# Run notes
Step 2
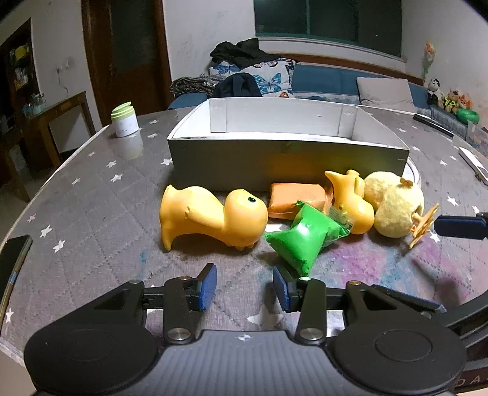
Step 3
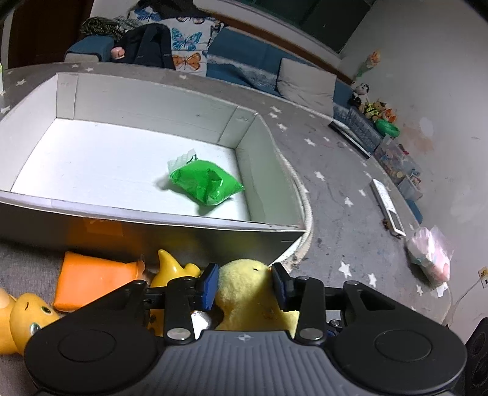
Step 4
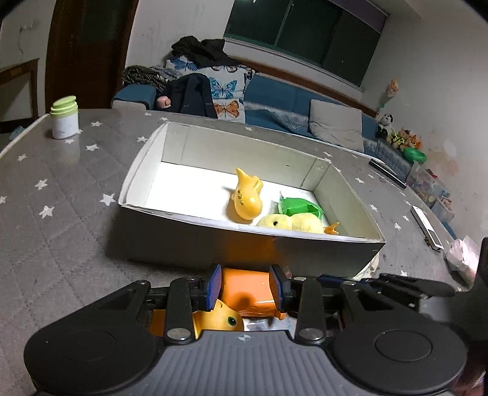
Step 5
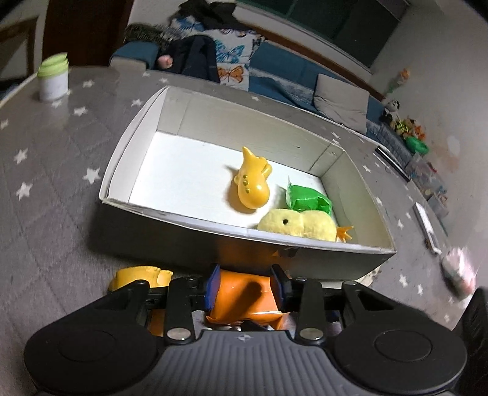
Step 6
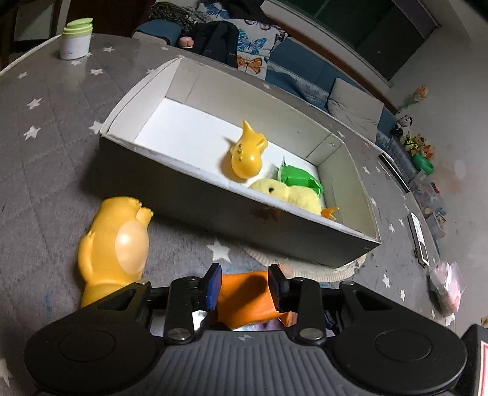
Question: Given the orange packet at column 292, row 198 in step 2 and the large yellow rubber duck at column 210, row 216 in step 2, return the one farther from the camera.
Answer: The orange packet

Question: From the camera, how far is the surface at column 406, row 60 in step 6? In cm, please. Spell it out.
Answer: One hundred ninety-one centimetres

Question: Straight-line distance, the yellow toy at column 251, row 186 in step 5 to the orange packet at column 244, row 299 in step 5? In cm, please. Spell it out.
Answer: Eleven centimetres

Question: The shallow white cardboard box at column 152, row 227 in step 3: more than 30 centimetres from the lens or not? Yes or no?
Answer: No

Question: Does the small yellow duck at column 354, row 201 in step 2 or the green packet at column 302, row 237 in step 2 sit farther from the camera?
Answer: The small yellow duck

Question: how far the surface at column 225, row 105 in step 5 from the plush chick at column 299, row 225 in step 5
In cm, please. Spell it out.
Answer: Eighteen centimetres

